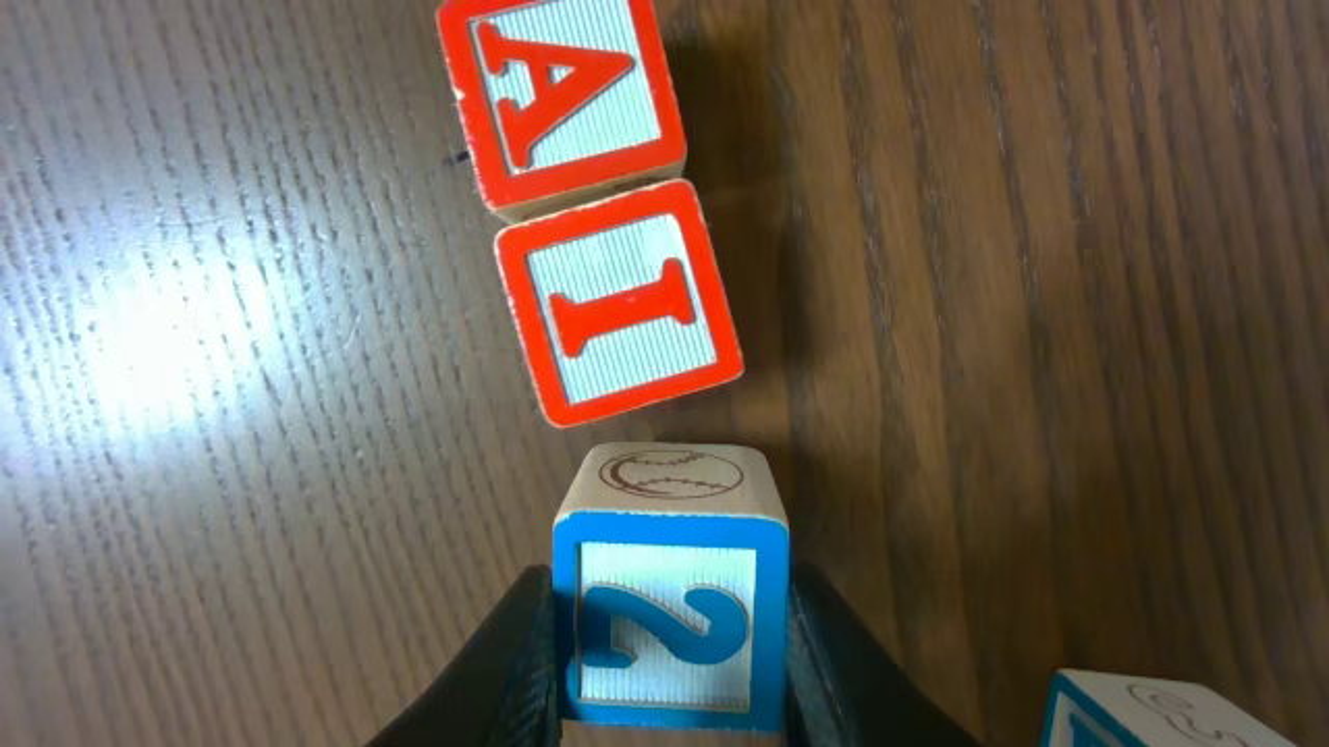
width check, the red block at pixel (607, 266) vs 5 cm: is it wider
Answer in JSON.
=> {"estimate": false}
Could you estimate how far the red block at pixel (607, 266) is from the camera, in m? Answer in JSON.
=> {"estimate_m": 0.090}
